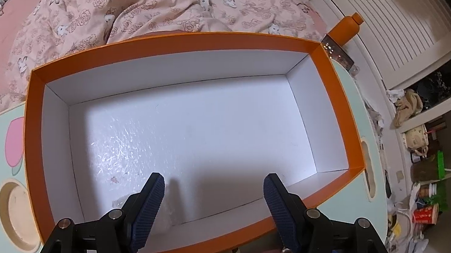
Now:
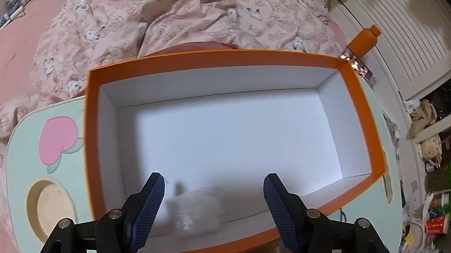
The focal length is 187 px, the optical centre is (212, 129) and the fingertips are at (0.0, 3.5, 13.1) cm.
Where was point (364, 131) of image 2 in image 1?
[339, 121]
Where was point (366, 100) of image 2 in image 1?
[340, 86]
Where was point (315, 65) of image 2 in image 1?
[284, 48]
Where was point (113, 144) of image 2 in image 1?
[63, 143]
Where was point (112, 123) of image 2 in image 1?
[61, 121]
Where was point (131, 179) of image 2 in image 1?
[83, 178]
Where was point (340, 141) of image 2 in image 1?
[313, 132]
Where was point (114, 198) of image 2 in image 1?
[62, 198]
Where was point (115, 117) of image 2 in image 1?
[67, 115]
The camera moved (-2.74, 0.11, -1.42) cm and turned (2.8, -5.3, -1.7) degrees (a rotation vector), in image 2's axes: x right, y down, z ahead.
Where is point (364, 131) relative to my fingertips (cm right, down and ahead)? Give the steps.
Same point in image 1: (339, 121)
Lens distortion: too large to triangulate
Depth ≈ 14.9 cm
Right of the camera ≈ 16.0 cm
Down from the camera ≈ 0.2 cm
Offset = (right, down, depth) − fingertips = (16.0, 0.2, 14.9) − (0.0, 3.5, 13.1) = (16.0, -3.3, 1.8) cm
Would closing now pinch that exact spot? no
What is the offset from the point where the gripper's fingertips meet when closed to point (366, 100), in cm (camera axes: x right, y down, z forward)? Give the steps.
Same point in image 1: (340, 86)
Lens distortion: too large to triangulate
Depth ≈ 14.4 cm
Right of the camera ≈ 15.9 cm
Down from the camera ≈ -3.0 cm
Offset = (right, down, depth) − fingertips = (15.9, -3.0, 14.4) − (0.0, 3.5, 13.1) = (15.9, -6.5, 1.3) cm
Would closing now pinch that exact spot? no
